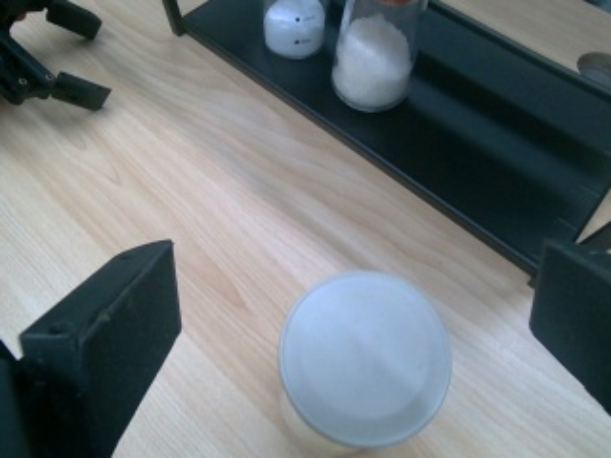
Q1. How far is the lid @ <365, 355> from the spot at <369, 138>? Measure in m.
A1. The lid @ <365, 355> and the spot at <369, 138> are 0.243 metres apart.

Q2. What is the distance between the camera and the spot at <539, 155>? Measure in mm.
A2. The range from the camera to the spot at <539, 155> is 343 millimetres.

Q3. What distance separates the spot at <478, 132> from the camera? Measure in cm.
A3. The spot at <478, 132> sits 35.4 centimetres from the camera.

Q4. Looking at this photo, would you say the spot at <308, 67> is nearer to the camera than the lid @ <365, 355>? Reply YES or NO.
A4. NO

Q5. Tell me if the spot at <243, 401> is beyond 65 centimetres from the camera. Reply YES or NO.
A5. NO

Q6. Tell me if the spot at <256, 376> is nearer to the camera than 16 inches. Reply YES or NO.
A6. YES

